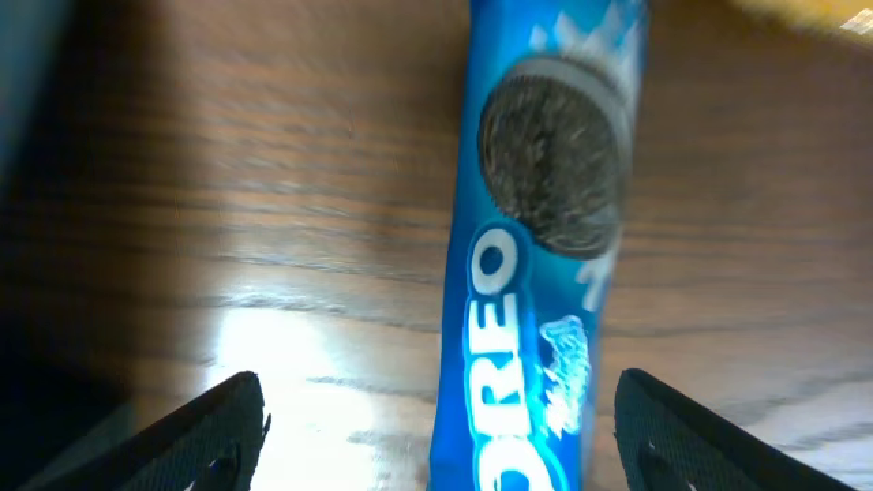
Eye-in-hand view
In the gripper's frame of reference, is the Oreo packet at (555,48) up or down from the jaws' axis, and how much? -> up: 7.0 centimetres
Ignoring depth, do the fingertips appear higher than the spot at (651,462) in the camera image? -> yes
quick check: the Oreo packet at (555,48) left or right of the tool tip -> right
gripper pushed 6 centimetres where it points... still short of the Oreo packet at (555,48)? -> no
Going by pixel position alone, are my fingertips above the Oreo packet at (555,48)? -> no
